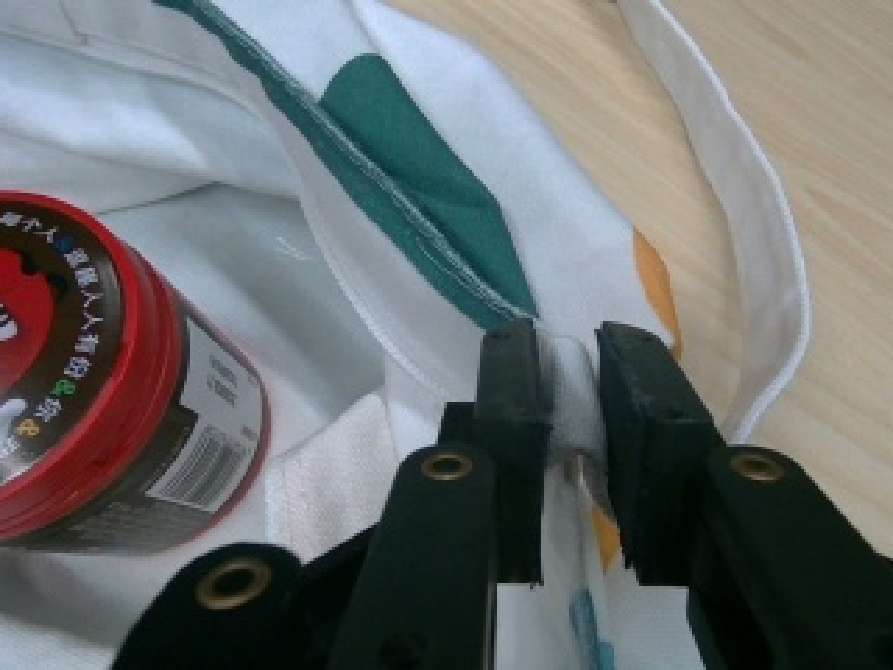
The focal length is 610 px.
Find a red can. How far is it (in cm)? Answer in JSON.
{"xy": [99, 411], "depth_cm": 10.2}
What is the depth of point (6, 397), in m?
0.100
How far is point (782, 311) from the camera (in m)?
0.189
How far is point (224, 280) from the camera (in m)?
0.192
